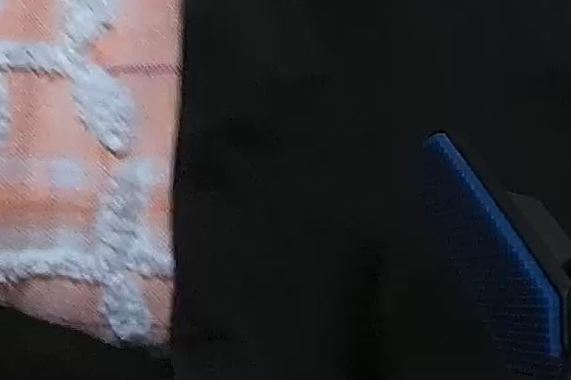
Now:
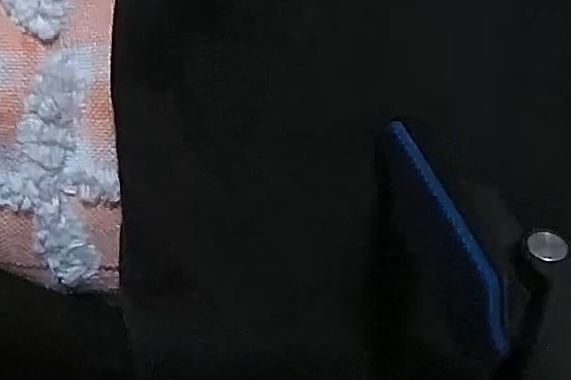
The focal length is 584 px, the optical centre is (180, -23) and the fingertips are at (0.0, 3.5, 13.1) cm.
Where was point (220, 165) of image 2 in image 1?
[249, 249]
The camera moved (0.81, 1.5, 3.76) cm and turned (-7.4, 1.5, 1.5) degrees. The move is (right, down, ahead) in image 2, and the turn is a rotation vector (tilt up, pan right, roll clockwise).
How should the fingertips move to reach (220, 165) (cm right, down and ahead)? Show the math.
Same point in image 1: (249, 249)
Lens distortion: too large to triangulate
Depth by eye ≈ 10.5 cm
Right of the camera = (x - centre x) * depth / focal length = (220 - 180) * 10.5 / 584 = 0.7 cm
Down from the camera = (y - centre y) * depth / focal length = (165 - (-23)) * 10.5 / 584 = 3.4 cm
From the fingertips = (right, down, depth) - fingertips = (0.7, 3.4, 10.5) - (0.0, 3.5, 13.1) = (0.7, -0.1, -2.6) cm
Would closing now pinch that exact spot? yes
